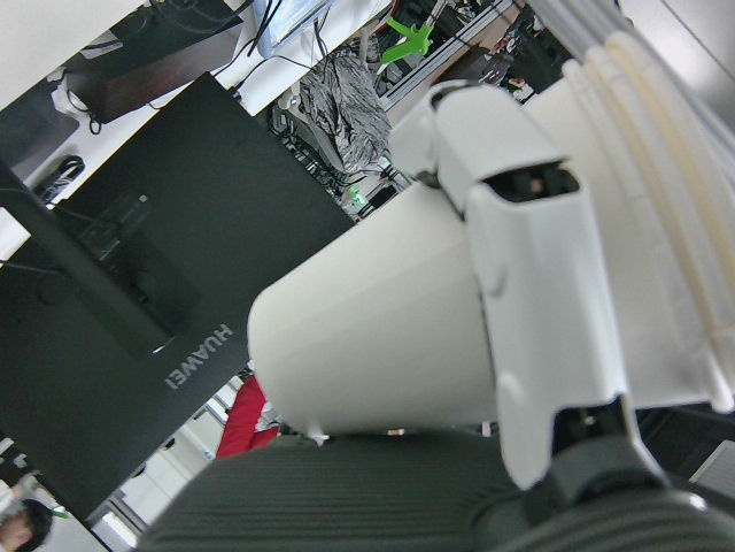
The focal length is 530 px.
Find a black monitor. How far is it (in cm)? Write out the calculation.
Location: (202, 207)
Endpoints: (63, 211), (226, 380)
Span in pixels = √((226 − 63)² + (380 − 211)²) = 235 px
Physical span ≈ 29.6 cm
Depth = focal length × physical span ÷ span in pixels = 530 × 29.6 ÷ 235 = 66.8 cm
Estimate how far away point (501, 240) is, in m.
0.078
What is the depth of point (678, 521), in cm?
6.3
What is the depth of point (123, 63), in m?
0.605
